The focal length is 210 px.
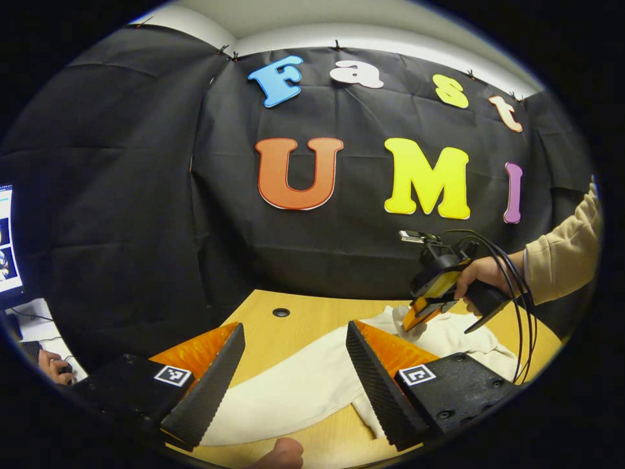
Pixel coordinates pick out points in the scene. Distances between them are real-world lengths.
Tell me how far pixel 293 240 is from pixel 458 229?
581mm

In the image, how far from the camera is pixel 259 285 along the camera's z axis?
2.452 feet

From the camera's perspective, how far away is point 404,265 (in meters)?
0.64

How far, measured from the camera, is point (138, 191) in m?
0.49

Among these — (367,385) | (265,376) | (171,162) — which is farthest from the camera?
(171,162)

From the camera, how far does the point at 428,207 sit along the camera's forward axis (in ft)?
2.00

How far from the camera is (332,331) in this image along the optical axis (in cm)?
46.0

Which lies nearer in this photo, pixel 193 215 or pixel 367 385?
pixel 367 385

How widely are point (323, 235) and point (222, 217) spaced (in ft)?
1.20

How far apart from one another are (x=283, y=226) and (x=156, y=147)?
569 millimetres

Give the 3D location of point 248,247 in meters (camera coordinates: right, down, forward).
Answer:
(-0.223, 0.050, 0.699)

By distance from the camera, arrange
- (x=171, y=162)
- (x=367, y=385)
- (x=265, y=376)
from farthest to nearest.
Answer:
1. (x=171, y=162)
2. (x=265, y=376)
3. (x=367, y=385)

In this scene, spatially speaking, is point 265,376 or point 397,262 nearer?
point 265,376

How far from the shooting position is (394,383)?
0.201ft

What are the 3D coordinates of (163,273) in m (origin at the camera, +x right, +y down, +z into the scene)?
(-0.536, 0.159, 0.598)

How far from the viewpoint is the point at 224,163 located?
656 millimetres

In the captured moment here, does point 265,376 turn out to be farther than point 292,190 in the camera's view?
No

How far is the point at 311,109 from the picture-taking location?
0.64 metres

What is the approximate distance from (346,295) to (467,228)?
52.2 centimetres

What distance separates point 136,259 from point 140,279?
8.2 cm

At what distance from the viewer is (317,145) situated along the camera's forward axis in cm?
64.6

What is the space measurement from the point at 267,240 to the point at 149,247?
0.43 metres

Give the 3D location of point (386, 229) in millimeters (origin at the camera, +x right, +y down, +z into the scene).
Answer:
(237, -19, 636)
